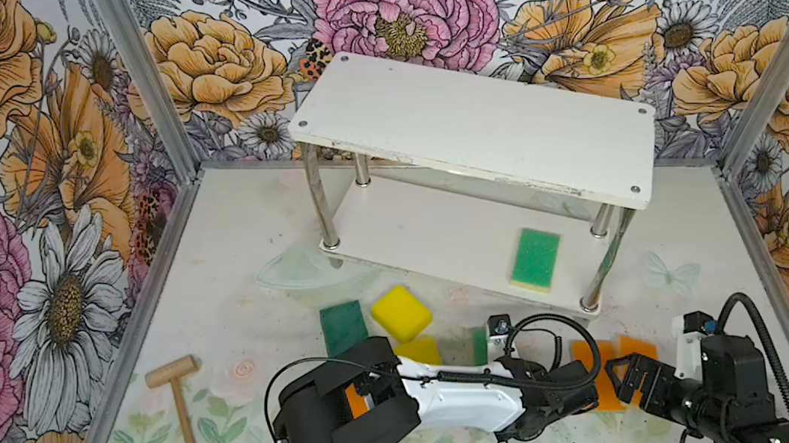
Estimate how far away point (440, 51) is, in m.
1.076
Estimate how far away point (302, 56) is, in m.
1.087
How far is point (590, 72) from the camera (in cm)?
111.5
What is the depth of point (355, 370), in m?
0.521
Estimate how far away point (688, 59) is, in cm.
109.7
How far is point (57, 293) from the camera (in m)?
0.847
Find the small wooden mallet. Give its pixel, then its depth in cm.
(158, 374), 91.0 cm
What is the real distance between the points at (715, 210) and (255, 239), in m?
0.948
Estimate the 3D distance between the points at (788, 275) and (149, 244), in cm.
124.9
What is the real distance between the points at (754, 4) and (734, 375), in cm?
72.1
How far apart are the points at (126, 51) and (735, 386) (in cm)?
109.1
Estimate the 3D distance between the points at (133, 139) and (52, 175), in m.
0.250
